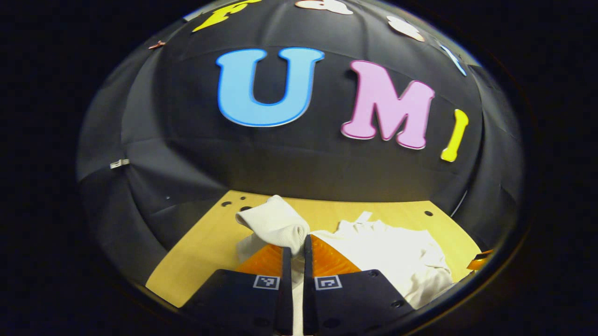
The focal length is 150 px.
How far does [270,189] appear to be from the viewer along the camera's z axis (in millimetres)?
583

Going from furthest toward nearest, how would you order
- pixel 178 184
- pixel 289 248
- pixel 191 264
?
1. pixel 178 184
2. pixel 191 264
3. pixel 289 248

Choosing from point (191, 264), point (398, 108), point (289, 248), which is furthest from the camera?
point (398, 108)

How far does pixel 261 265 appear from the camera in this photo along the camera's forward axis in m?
0.080

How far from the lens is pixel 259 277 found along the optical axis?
61mm

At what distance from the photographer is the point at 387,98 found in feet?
1.186

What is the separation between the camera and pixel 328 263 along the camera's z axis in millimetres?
83

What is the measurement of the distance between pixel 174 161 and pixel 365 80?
30.91 inches

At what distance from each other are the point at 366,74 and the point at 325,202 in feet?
1.857

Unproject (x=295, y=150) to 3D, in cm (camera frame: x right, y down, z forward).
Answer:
(-0.8, -7.8, 48.1)

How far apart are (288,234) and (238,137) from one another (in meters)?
0.425

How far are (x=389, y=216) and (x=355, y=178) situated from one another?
238mm

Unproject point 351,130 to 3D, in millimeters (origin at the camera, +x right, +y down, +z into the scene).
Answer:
(169, -146, 434)

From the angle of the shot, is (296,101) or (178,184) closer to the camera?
(296,101)

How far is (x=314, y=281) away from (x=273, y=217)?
10.4 cm

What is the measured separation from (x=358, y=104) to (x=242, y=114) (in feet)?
1.165

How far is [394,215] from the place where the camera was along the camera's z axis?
50.4cm

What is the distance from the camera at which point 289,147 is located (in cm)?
47.5

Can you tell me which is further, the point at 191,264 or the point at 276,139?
the point at 276,139

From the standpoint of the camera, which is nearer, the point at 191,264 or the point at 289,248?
the point at 289,248

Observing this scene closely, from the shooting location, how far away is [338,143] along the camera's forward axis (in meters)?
0.465

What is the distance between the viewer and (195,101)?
37.1 cm

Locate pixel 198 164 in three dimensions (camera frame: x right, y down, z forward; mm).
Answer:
(-405, -31, 510)
